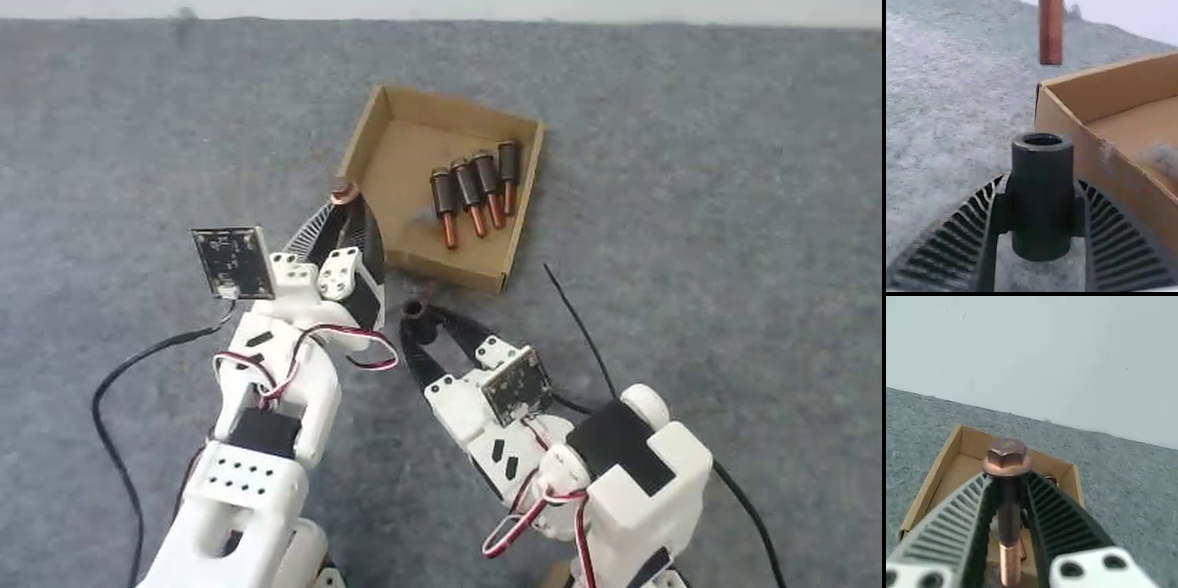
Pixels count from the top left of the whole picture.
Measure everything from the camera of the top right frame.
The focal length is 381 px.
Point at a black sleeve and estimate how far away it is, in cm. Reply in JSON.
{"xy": [1040, 195], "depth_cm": 10.9}
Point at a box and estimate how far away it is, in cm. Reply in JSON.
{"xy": [1158, 214], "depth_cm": 16.3}
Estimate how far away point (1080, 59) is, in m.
0.379
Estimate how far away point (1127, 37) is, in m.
0.448
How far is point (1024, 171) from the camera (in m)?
0.110
